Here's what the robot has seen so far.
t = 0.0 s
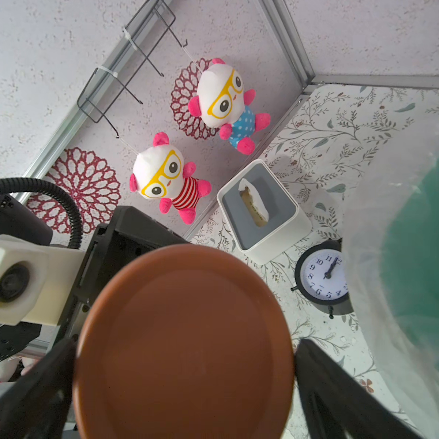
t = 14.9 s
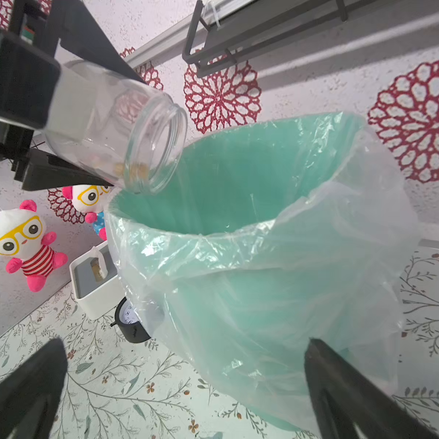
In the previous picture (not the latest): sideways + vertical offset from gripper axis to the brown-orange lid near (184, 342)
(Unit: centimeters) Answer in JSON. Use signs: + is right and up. {"right_cm": -0.1, "up_cm": 1.4}
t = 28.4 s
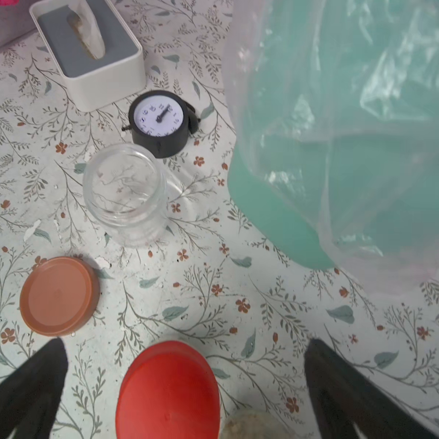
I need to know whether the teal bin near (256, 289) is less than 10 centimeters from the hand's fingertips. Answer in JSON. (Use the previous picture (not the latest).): {"result": true}
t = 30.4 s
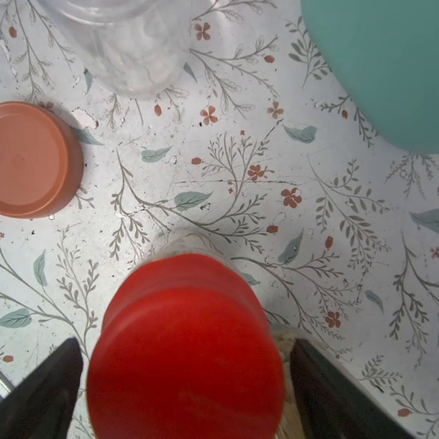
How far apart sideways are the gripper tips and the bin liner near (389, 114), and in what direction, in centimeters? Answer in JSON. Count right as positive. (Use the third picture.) {"right_cm": 9.0}
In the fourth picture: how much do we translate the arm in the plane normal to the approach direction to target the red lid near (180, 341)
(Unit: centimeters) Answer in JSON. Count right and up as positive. {"right_cm": -0.2, "up_cm": 2.2}
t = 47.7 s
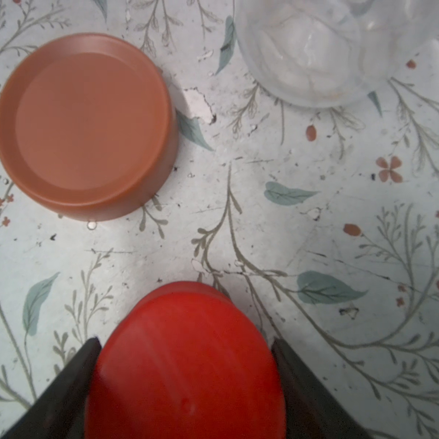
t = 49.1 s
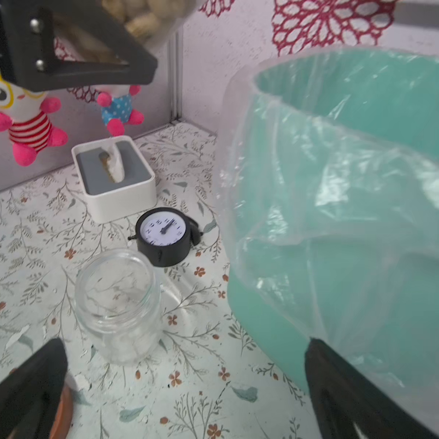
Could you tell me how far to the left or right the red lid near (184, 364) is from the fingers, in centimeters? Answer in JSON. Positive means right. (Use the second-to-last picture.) {"right_cm": -0.1}
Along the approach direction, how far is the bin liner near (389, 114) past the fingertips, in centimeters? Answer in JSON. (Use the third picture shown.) {"result_cm": 5.6}
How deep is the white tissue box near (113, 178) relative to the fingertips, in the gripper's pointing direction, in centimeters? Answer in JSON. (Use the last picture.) {"result_cm": 36.5}
